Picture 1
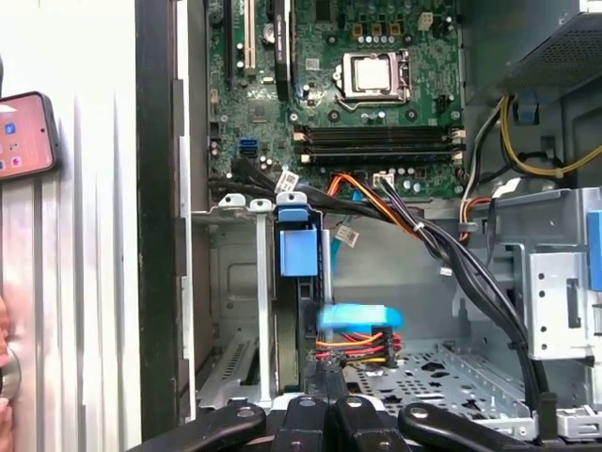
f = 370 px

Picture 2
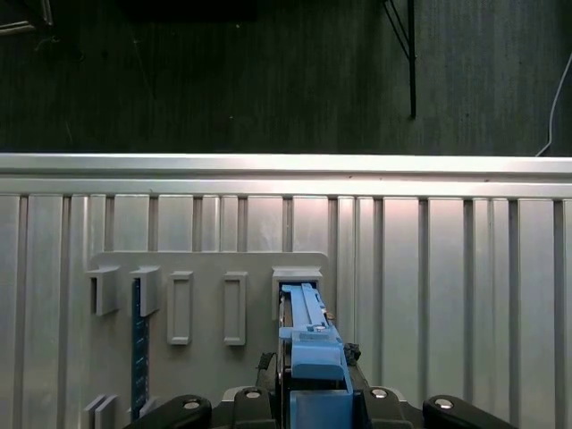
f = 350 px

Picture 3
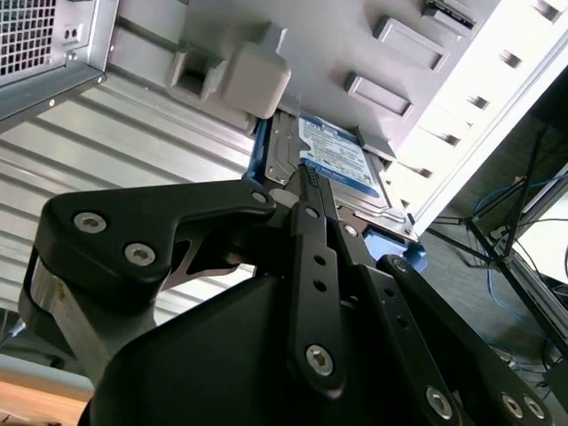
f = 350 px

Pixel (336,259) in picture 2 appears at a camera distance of thirty-one centimetres.
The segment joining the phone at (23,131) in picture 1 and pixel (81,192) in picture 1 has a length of eight centimetres.
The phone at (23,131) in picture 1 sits thirty-five centimetres from the camera.
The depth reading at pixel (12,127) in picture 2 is one hundred fifteen centimetres.
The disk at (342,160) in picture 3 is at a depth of twenty-five centimetres.
